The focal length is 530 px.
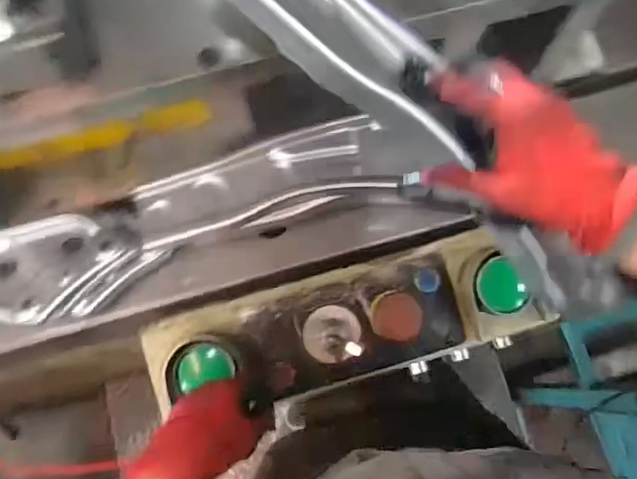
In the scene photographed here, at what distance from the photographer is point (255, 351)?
0.644 meters

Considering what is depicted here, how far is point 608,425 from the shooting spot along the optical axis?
93.4cm

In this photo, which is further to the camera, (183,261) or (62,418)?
(62,418)

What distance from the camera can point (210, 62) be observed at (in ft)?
1.532

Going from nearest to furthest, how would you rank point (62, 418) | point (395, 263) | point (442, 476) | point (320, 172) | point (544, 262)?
point (442, 476) < point (544, 262) < point (320, 172) < point (395, 263) < point (62, 418)

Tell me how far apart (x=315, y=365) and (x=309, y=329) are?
46 mm

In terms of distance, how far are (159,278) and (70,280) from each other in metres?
0.100

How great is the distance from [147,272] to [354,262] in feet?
0.821

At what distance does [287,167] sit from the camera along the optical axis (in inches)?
23.37

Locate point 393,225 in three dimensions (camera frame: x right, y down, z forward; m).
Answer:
(0.092, -0.017, 0.645)

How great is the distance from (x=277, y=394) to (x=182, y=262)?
19.7 cm

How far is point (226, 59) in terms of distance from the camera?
46.9cm

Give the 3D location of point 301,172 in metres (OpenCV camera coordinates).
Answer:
(-0.019, -0.076, 0.595)

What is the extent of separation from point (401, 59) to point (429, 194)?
0.096 m

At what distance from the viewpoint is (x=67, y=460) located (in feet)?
6.256

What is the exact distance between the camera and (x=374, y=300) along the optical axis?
648 millimetres

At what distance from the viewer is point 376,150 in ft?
1.919

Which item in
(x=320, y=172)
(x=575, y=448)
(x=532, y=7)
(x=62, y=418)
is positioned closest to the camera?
(x=532, y=7)

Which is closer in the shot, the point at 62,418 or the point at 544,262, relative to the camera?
the point at 544,262

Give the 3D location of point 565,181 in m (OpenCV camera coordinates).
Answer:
(0.156, -0.036, 0.336)

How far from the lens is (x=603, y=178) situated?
334 millimetres

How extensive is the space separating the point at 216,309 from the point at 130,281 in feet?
0.345

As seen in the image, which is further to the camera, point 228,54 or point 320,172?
point 320,172
